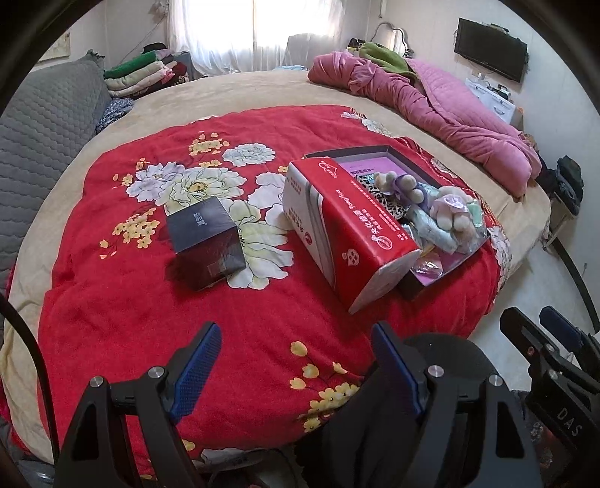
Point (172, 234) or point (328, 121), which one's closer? point (172, 234)
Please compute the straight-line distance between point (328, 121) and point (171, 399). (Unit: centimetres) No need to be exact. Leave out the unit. 66
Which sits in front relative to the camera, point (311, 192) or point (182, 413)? point (182, 413)
